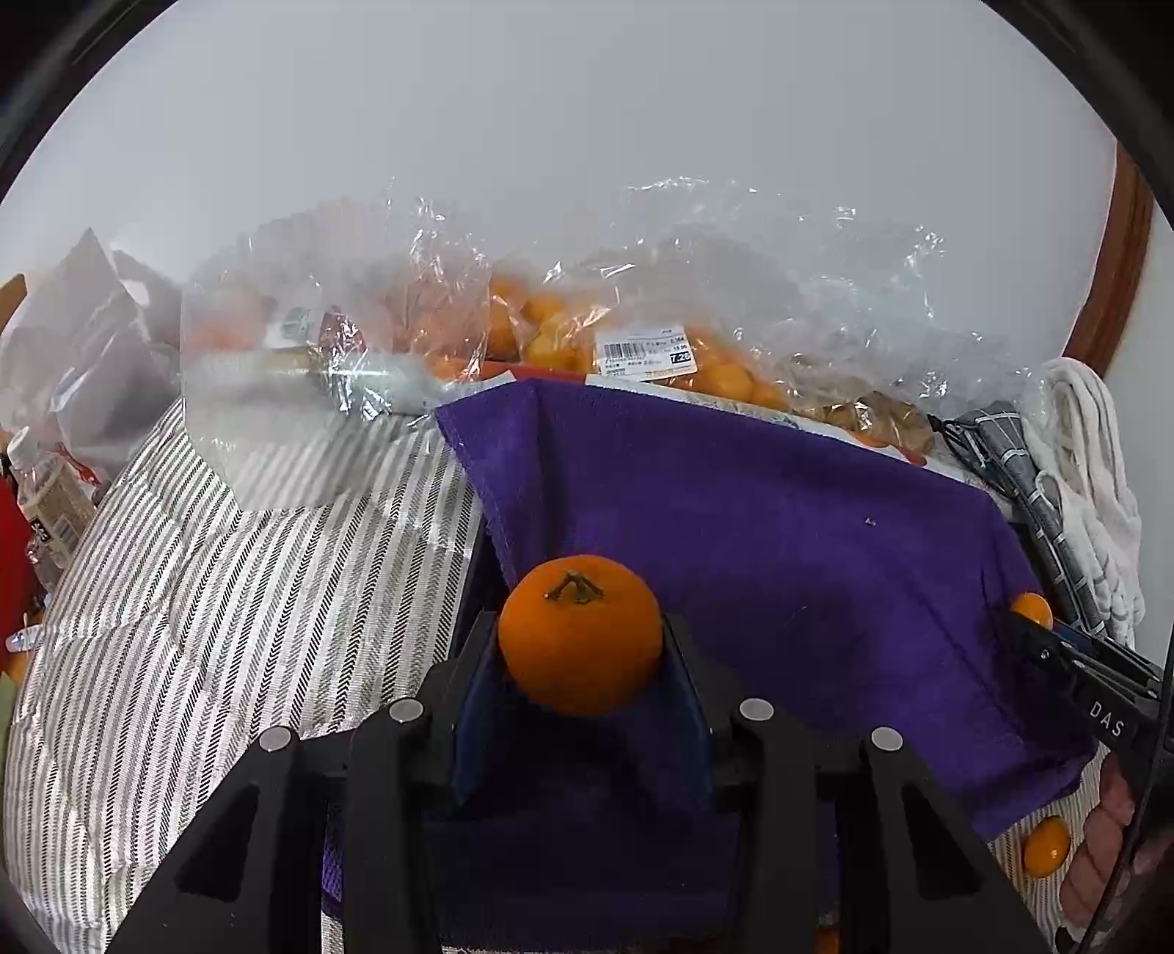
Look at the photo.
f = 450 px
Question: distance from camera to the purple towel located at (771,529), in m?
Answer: Approximately 0.205 m.

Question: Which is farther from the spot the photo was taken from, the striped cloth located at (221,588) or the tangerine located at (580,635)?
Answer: The striped cloth.

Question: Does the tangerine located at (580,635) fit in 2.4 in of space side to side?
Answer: Yes.

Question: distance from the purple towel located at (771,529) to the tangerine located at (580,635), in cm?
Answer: Approximately 14.3 cm.

